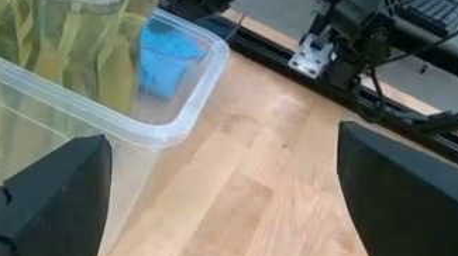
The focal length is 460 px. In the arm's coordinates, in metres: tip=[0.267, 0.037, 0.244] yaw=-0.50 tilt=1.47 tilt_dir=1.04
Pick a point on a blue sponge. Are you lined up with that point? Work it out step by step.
Blue sponge: pixel (169, 51)
Spot straight below the gripper: below the image
Gap right in the image ≈ 0.021 m
Gap up in the image ≈ 0.319 m
Image right, in the arm's axes = (cos(yaw), sin(yaw)) = (cos(-0.50), sin(-0.50)) = (0.878, -0.479)
Image up, in the arm's axes = (-sin(yaw), cos(yaw)) = (0.479, 0.878)
Move = gap right × image right + gap up × image up = 0.021 × (0.878, -0.479) + 0.319 × (0.479, 0.878) = (0.171, 0.270) m
Goal = tip + move = (0.267, 0.037) + (0.171, 0.270) = (0.438, 0.307) m
Distance to move = √(0.171² + 0.270²) = 0.320 m
Lined up (within 0.02 m)? 0.320 ≥ 0.02, so no
